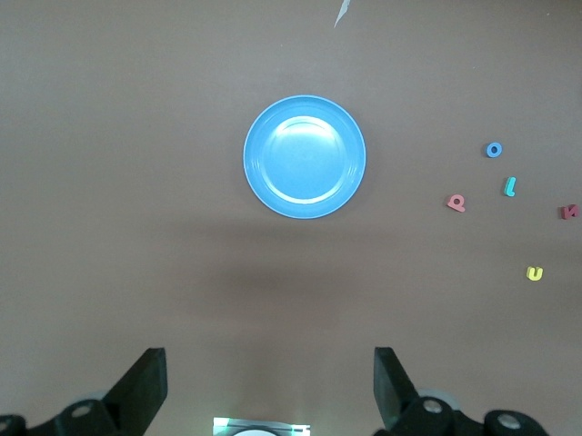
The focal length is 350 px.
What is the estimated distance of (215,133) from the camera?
0.582 m

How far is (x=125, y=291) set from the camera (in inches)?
25.06

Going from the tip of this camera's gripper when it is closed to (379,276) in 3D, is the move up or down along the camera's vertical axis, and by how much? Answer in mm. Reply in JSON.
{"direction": "down", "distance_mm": 36}

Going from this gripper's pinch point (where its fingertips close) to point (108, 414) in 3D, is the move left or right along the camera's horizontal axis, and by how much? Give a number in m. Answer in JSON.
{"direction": "left", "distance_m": 0.045}

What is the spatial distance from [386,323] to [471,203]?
0.870ft

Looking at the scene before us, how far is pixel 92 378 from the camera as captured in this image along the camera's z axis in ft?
2.207

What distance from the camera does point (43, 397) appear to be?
68.0cm

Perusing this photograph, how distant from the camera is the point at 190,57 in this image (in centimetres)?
55.7

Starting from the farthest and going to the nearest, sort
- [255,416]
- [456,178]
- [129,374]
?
[255,416], [456,178], [129,374]

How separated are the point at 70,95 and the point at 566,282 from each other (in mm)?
925

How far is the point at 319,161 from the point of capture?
1.922 feet

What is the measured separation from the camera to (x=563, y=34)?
21.81 inches

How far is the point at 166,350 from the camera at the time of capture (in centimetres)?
66.0

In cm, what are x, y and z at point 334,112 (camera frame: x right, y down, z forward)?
(6.4, -17.4, 55.8)

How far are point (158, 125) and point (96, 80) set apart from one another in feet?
0.390

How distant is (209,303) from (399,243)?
35.9 cm

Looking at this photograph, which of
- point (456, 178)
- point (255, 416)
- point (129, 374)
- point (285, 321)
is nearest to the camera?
point (129, 374)

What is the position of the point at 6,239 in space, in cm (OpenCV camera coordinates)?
(-50.6, 3.1, 61.5)

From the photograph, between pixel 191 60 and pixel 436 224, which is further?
pixel 436 224

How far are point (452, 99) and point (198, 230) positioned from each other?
18.85 inches

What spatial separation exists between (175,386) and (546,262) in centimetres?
73.1

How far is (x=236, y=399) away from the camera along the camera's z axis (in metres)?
0.682

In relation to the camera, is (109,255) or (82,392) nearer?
(109,255)

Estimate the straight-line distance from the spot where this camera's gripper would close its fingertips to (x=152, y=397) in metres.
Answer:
0.053

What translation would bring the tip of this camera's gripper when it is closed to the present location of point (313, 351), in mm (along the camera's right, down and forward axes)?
(47, 181, 498)

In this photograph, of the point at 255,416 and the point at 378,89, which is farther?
the point at 255,416

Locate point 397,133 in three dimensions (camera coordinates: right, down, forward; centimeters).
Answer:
(17.3, -14.6, 58.5)
